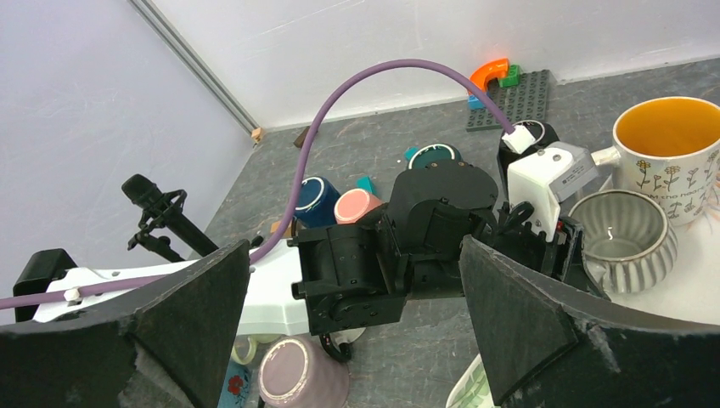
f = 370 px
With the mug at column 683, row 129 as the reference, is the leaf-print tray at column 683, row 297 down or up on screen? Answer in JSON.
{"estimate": "down"}
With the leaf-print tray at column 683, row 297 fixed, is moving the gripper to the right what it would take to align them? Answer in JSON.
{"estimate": true}
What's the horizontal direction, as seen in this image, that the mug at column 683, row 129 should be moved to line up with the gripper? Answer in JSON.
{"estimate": "left"}
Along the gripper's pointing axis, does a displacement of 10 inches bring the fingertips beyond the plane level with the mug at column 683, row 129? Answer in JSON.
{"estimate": true}
